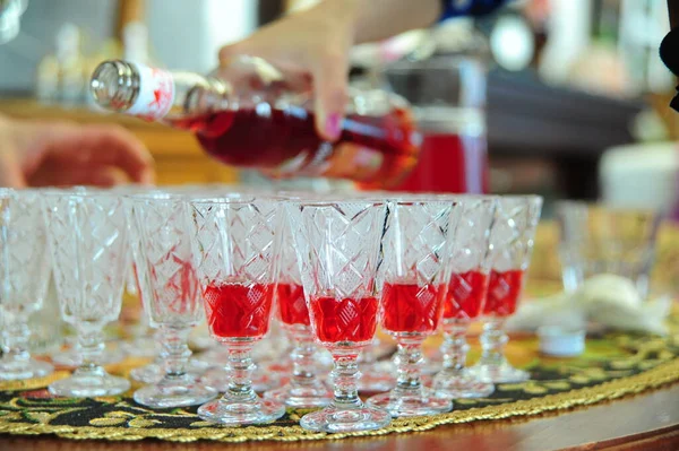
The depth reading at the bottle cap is 87.1 cm.
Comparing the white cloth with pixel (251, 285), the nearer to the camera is pixel (251, 285).
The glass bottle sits 89.6 cm from the camera.
